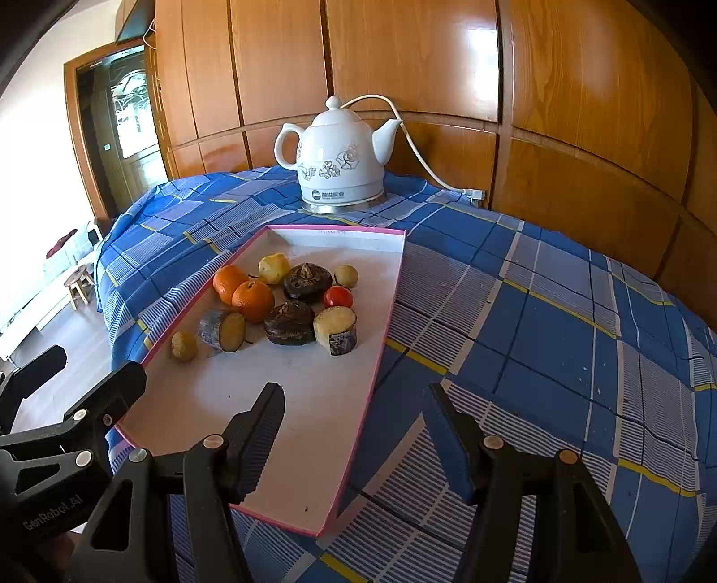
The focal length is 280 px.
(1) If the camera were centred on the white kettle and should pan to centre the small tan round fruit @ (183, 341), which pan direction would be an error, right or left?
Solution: right
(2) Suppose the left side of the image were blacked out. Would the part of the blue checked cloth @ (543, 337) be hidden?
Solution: no
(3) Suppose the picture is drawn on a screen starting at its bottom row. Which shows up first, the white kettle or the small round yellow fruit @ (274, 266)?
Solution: the small round yellow fruit
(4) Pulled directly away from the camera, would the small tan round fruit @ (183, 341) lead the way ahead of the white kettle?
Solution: no
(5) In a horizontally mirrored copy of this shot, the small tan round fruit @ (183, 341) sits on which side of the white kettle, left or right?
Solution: right
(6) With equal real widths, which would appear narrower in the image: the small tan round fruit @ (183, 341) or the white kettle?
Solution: the white kettle
